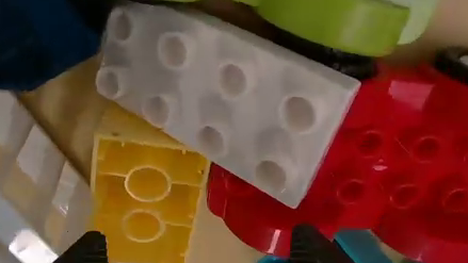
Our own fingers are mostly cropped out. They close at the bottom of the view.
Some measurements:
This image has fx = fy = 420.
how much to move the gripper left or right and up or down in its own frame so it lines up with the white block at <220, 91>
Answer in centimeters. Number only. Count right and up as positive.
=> [0.5, 3.1]
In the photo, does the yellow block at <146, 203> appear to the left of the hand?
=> yep
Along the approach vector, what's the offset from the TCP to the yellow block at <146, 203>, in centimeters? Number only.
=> 2.9
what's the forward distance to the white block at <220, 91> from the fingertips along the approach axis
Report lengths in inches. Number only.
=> 0.8
